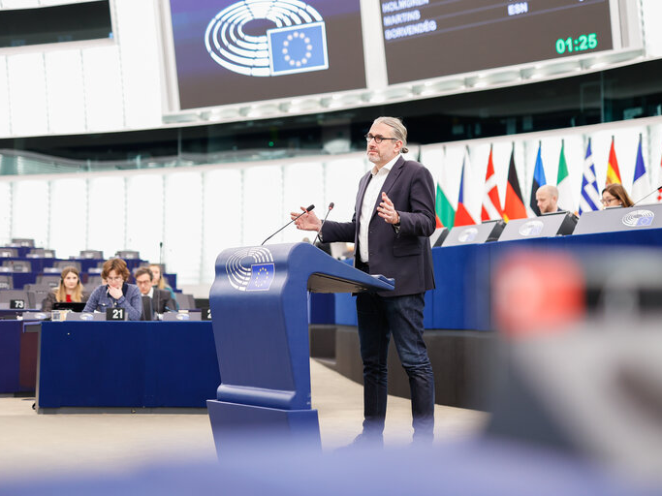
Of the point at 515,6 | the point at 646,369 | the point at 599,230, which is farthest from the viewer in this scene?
the point at 515,6

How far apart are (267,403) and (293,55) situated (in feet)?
38.9

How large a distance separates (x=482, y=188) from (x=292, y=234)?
13.6ft

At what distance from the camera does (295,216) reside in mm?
3031

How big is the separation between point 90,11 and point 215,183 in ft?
17.4

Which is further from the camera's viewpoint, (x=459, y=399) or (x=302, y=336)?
(x=459, y=399)

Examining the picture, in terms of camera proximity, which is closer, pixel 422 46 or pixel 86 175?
pixel 422 46

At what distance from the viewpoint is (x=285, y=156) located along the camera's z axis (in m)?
16.1

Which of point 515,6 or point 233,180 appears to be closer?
point 515,6

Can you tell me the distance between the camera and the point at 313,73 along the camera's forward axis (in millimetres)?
13598

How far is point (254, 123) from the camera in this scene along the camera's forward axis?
16142 millimetres

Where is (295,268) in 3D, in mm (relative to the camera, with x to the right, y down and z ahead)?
(-111, 65, 2449)

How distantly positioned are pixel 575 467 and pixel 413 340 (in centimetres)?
222

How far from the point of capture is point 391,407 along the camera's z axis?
5.49m

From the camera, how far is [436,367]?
5.57 metres

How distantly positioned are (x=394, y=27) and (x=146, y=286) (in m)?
7.45

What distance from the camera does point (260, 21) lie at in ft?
45.5

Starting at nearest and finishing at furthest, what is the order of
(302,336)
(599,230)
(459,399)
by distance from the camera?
1. (302,336)
2. (599,230)
3. (459,399)

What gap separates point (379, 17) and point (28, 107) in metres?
10.1

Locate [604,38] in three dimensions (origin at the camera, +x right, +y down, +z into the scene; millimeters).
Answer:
(3769, -2894, 10820)

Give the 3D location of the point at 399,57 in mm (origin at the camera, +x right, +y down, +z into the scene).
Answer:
(1113, -3080, 12723)

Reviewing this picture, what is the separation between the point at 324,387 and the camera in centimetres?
699

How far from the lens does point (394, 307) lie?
3025mm
